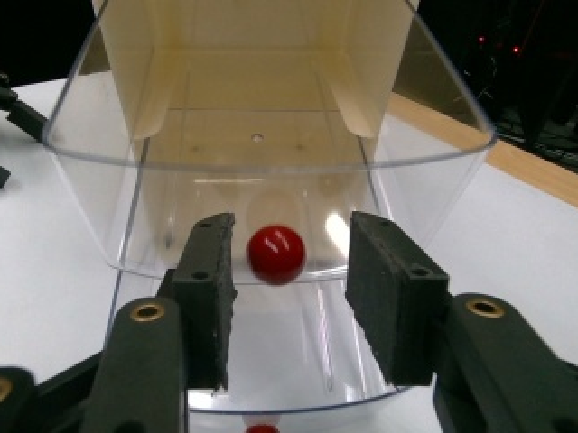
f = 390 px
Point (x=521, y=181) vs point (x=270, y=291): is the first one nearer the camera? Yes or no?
No
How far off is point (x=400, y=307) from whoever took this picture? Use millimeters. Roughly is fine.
75
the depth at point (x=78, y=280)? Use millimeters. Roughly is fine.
244
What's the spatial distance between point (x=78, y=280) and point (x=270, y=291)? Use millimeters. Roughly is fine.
125
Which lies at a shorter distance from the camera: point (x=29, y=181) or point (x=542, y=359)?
point (x=542, y=359)
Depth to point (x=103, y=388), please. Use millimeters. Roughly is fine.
51
